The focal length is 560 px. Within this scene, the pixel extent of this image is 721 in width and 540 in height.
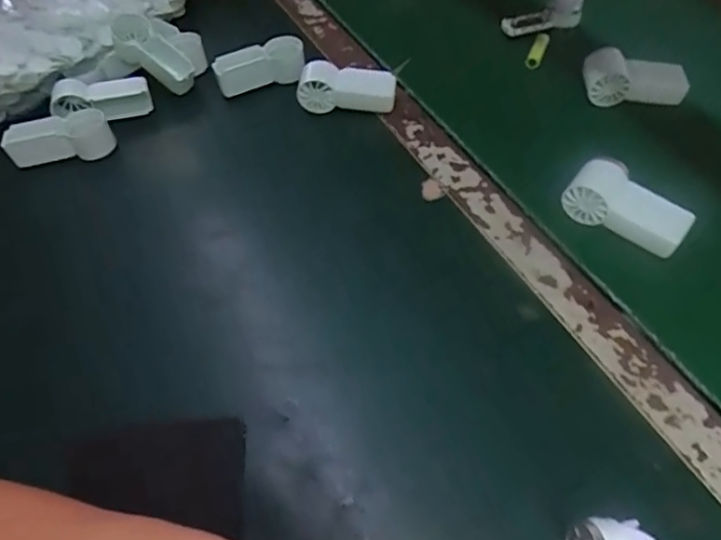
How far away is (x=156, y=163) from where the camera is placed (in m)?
0.586

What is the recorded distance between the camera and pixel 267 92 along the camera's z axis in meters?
0.590

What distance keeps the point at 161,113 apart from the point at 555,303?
0.435m

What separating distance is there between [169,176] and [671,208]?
19.27 inches

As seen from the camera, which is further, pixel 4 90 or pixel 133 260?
pixel 133 260

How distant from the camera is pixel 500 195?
485 mm

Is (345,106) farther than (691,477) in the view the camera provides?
Yes

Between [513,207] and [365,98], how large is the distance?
0.184 m

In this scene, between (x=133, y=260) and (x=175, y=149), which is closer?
(x=175, y=149)

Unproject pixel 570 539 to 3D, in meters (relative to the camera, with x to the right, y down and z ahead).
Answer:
(0.115, 0.147, 0.307)

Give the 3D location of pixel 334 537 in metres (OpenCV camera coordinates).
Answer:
(-0.015, 0.157, 0.328)

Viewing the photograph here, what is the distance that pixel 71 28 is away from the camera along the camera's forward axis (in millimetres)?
578

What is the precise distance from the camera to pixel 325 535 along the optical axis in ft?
1.078

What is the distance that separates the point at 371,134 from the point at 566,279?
234 mm

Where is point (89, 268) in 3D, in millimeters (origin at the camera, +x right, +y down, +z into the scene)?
(-347, -2, 720)

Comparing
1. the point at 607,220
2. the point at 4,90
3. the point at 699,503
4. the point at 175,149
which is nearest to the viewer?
the point at 699,503

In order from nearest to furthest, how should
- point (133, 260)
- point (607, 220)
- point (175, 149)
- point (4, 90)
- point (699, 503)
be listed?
point (699, 503) → point (607, 220) → point (4, 90) → point (175, 149) → point (133, 260)

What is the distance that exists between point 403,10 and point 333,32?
0.541 feet

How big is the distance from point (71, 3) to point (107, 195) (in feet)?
0.680

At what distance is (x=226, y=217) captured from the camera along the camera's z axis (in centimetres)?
68.3

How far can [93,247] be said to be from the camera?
0.696 m

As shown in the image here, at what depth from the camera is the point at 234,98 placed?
0.581 m

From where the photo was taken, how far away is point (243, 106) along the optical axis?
0.589 metres
